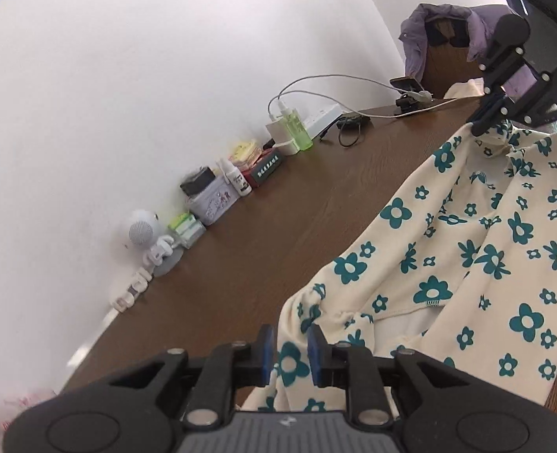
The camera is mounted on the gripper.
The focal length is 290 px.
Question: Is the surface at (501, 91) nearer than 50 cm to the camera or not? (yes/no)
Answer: Yes

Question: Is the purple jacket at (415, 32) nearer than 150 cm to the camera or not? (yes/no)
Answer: Yes

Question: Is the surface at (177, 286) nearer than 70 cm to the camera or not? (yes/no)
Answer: Yes

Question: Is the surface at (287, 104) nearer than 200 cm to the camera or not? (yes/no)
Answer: Yes

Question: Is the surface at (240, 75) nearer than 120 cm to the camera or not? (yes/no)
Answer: Yes

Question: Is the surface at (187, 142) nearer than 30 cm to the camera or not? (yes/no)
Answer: No

